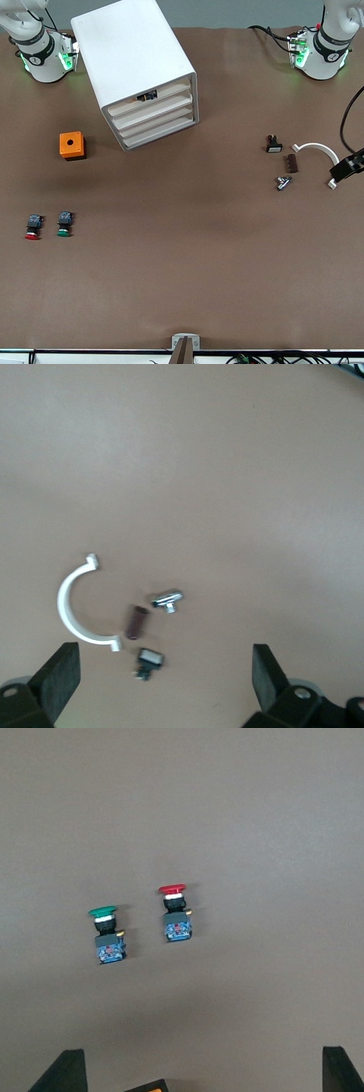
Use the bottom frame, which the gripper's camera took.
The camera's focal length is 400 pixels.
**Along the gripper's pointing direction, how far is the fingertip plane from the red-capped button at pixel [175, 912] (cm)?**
Approx. 40.5 centimetres.

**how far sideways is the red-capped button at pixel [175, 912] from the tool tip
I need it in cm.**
6.4 centimetres to the left or so.

